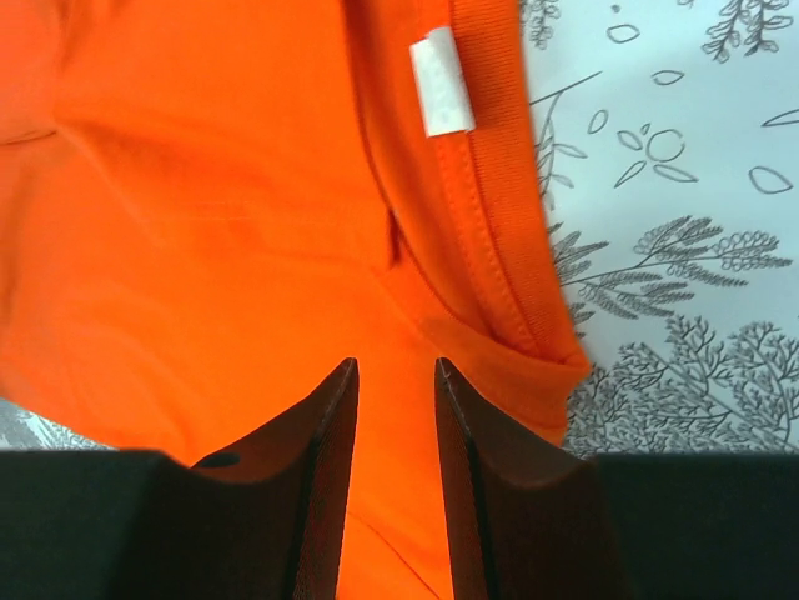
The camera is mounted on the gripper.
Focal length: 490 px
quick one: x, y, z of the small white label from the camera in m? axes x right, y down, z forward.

(0.009, -0.068, 0.133)

